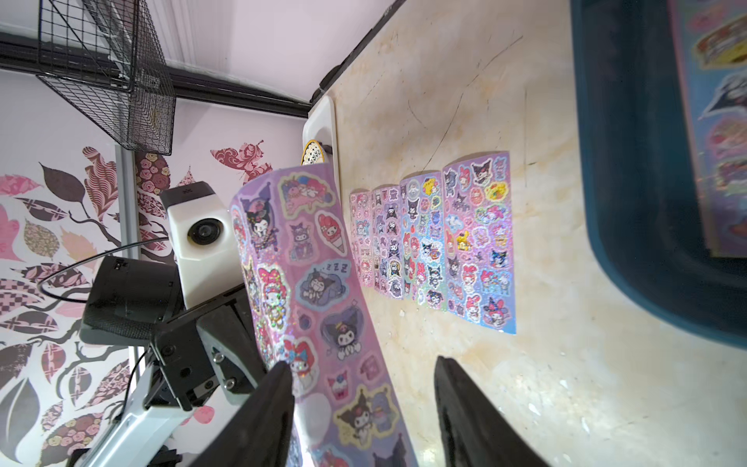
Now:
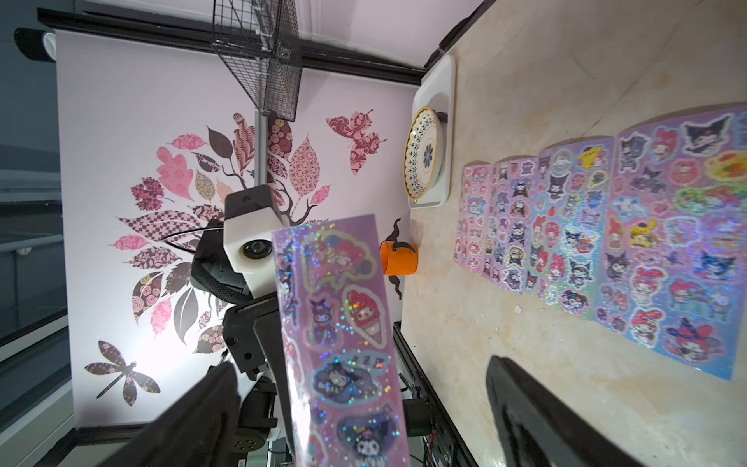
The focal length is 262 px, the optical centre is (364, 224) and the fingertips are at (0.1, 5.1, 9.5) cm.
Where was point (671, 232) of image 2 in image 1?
[476, 238]
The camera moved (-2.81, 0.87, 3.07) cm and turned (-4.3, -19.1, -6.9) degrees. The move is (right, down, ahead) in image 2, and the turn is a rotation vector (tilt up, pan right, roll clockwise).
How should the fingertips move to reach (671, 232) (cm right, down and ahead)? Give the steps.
In image 1: (476, 238)
Lens distortion: small
Without the rotation = (476, 238) rotated by (4.3, 19.1, 6.9) degrees = (599, 242)
Parallax in x = 599 - 671 = -72 px
Pixels from centre = 599 - 364 = 235 px
Depth = (focal length * move right - pixels from centre * move ahead) / parallax = (262 * (-2.81) - 235 * 3.07) / (-72) = (-736.22 - 721.45) / (-72) = -1457.67 / (-72) = 20.2 cm
Right of the camera = (x - centre x) * depth / focal length = (671 - 364) * 20.2 / 262 = 23.7 cm
Down from the camera = (y - centre y) * depth / focal length = (232 - 224) * 20.2 / 262 = 0.6 cm
From the fingertips = (right, down, depth) - fingertips = (23.7, 0.6, 20.2) - (0.1, 5.1, 9.5) = (23.6, -4.5, 10.7) cm
Is that point where the fingertips would close? no
